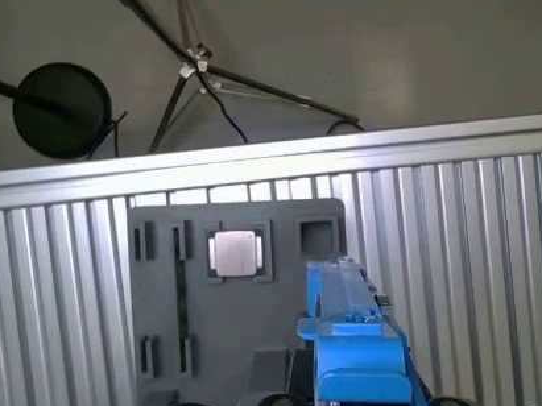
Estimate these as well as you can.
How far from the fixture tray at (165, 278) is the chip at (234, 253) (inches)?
2.7in.

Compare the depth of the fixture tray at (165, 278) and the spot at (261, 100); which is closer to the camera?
The fixture tray at (165, 278).

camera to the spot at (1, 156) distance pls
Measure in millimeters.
1313mm.

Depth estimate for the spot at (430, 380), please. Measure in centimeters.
49.7cm.

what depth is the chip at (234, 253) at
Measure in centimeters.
47.9cm.

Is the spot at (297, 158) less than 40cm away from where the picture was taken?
No.

